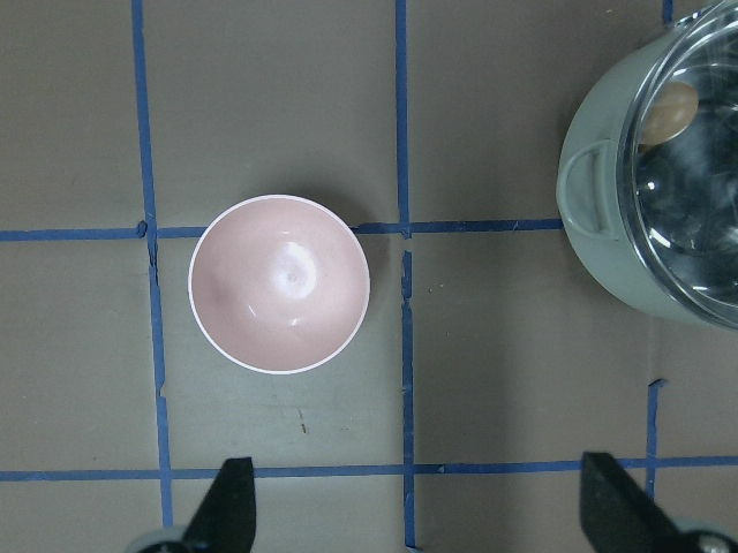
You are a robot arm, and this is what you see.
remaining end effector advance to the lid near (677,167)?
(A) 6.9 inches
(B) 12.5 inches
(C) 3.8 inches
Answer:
(B)
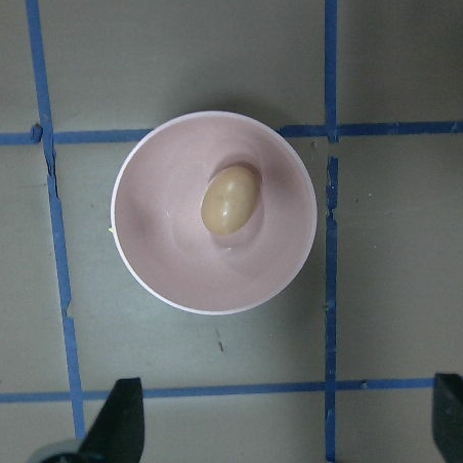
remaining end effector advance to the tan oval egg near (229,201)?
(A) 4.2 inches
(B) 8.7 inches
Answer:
(B)
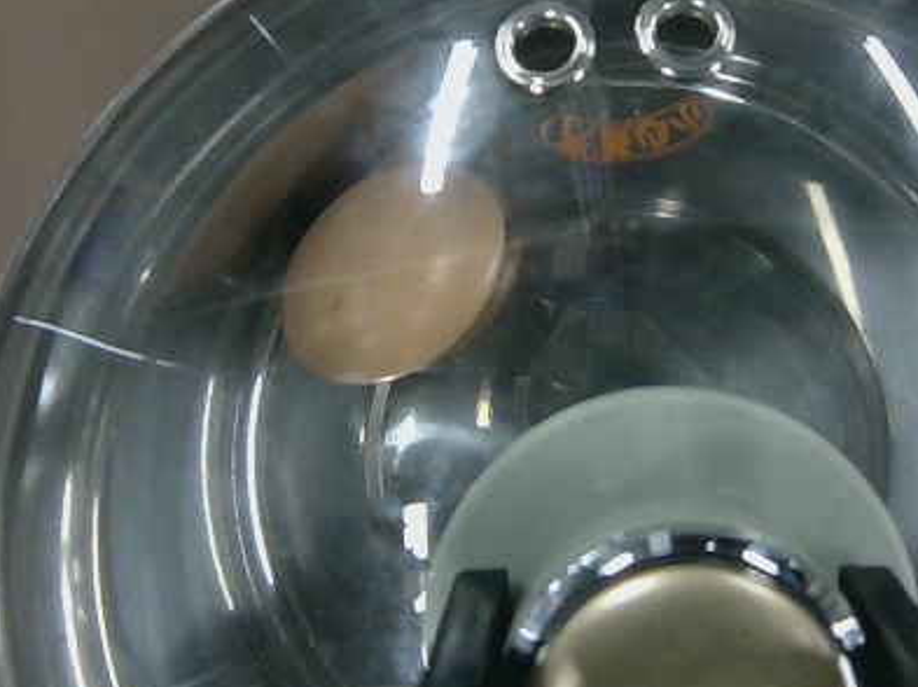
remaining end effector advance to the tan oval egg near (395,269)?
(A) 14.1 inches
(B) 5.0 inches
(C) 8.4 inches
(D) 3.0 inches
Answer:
(D)
